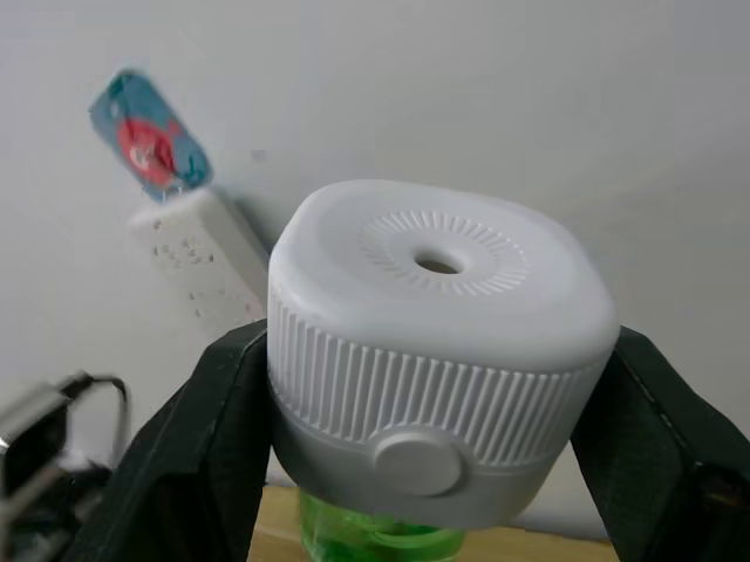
Grasp planning: width of the heater? I need it in cm. Answer in JSON.
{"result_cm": 5.1}
